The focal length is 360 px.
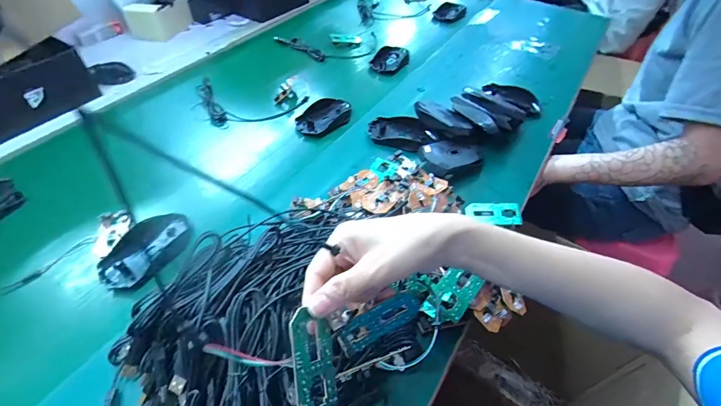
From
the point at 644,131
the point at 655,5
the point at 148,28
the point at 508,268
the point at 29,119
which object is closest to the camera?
the point at 508,268

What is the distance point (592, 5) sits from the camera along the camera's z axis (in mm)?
1288

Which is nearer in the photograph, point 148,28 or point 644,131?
point 644,131

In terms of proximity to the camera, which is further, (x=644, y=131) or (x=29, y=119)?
(x=644, y=131)

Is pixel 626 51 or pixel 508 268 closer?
pixel 508 268

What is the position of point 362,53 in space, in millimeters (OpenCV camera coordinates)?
(5, -332, 809)

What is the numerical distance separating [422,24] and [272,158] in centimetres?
59.1

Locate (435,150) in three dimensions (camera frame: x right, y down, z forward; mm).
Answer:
(114, -79, 550)

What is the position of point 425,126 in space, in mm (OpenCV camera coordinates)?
(106, -124, 591)

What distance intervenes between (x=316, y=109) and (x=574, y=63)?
1.817 ft

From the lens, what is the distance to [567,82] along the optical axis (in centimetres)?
72.7

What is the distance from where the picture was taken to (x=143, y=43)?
83.8cm

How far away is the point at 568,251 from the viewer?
0.299 m

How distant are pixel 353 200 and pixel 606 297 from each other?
29.8 cm

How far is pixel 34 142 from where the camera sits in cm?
61.1

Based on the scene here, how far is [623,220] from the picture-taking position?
737 millimetres

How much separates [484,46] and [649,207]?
0.478 meters

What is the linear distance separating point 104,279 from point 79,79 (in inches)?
16.01

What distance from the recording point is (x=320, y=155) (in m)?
0.598

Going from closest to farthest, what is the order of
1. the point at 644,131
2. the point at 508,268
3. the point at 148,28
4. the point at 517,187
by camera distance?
the point at 508,268, the point at 517,187, the point at 644,131, the point at 148,28

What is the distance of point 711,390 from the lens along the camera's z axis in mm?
237

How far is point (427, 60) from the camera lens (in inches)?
30.59

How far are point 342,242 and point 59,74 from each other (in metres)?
0.636
